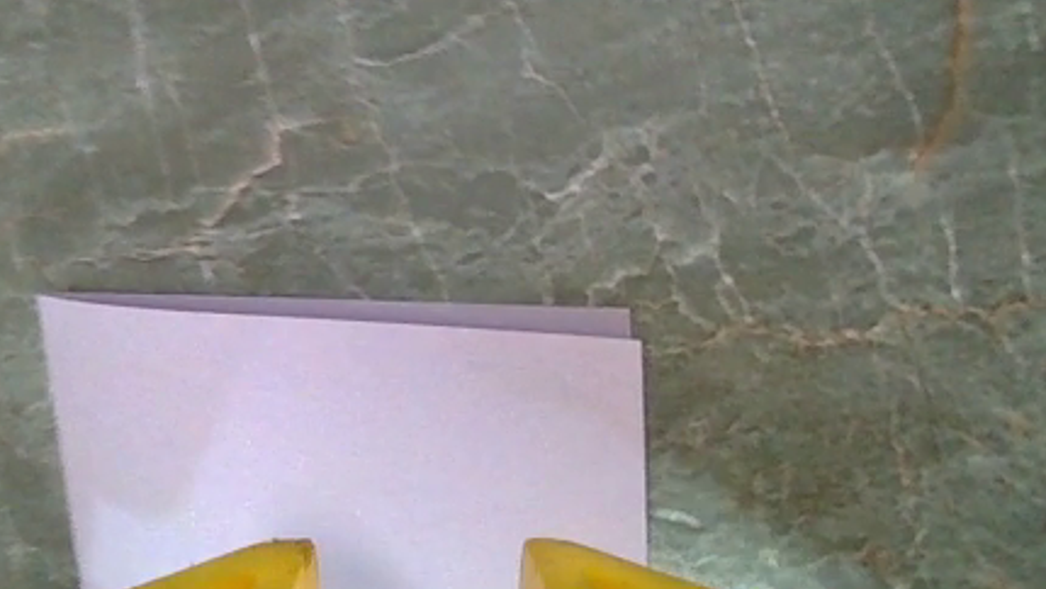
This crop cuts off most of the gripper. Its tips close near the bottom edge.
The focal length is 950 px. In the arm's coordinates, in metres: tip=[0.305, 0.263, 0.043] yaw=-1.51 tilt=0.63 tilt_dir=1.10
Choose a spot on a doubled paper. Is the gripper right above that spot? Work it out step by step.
Doubled paper: pixel (363, 419)
Spot straight below the gripper: (538, 488)
Offset right in the image ≈ -0.026 m
Offset up in the image ≈ 0.005 m
Image right, in the arm's axes = (cos(yaw), sin(yaw)) = (cos(-1.51), sin(-1.51)) = (0.061, -0.998)
Image up, in the arm's axes = (-sin(yaw), cos(yaw)) = (0.998, 0.061)
Move = offset right × image right + offset up × image up = -0.026 × (0.061, -0.998) + 0.005 × (0.998, 0.061) = (0.003, 0.026) m
Target = tip + move = (0.305, 0.263) + (0.003, 0.026) = (0.308, 0.289) m
Length of the move = √(0.003² + 0.026²) = 0.026 m
Lined up (within 0.02 m)? 0.026 ≥ 0.02, so no
